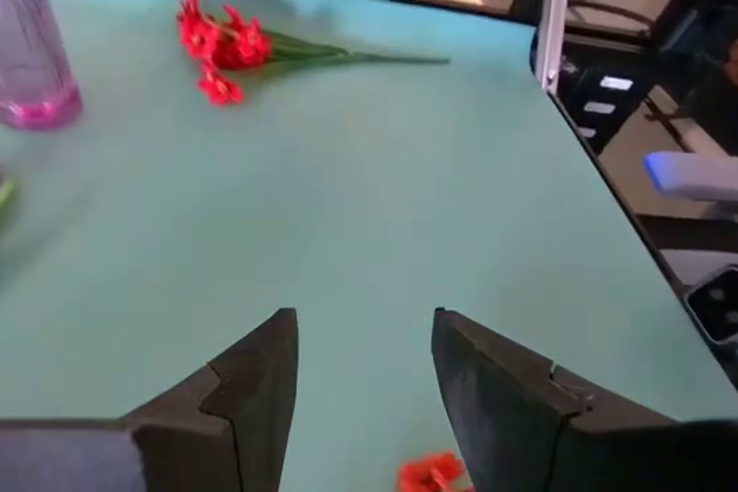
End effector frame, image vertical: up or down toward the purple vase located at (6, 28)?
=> Up.
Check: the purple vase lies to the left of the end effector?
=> Yes.
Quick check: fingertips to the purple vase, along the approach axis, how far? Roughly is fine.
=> 225 mm.
